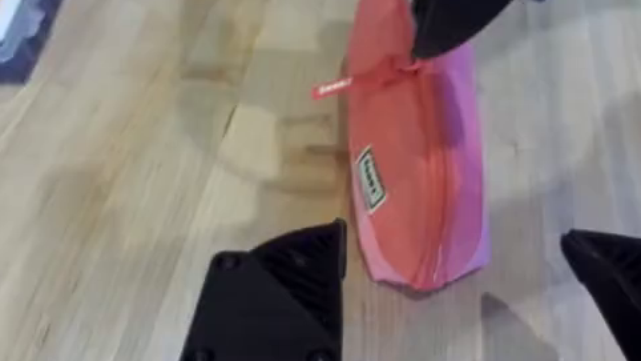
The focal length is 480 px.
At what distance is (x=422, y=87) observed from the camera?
25.5 cm

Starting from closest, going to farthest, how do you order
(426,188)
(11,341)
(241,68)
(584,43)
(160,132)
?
(426,188) → (11,341) → (160,132) → (241,68) → (584,43)

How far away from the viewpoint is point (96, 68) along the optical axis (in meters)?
0.378

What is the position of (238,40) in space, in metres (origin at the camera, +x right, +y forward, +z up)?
(-0.066, 0.401, 0.113)

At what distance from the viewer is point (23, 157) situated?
13.16 inches

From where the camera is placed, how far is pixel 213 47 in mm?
395

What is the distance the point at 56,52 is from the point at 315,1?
0.690 ft

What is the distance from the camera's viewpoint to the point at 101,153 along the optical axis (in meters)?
0.338

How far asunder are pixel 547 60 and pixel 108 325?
1.262 ft

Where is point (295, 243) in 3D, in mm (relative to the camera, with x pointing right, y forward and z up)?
(-8, 162, -21)

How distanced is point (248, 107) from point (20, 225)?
16.4 centimetres

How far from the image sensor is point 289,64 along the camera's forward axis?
38.9cm

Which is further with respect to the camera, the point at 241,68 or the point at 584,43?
the point at 584,43

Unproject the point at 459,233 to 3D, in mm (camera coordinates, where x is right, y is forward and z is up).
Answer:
(73, 248, -28)

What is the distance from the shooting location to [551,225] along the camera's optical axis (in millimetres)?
321

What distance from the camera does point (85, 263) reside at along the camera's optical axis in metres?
0.297

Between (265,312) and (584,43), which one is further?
(584,43)

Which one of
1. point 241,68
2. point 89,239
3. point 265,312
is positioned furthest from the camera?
point 241,68

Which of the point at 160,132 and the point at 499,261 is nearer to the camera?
the point at 499,261

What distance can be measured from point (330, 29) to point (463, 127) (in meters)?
0.200

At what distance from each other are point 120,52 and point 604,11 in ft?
1.408

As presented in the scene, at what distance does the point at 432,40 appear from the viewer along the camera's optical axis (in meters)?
0.195

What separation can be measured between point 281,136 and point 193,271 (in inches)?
4.46
